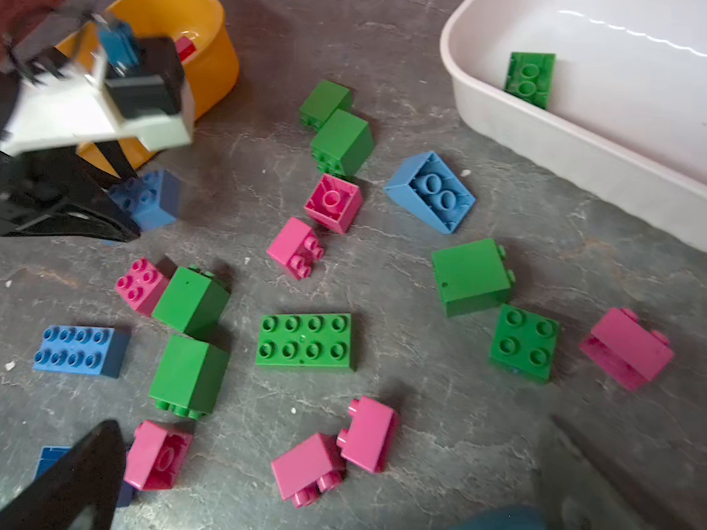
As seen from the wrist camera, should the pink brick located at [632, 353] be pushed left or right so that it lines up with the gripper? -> Left
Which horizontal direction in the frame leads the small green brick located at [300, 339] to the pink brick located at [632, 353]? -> Right
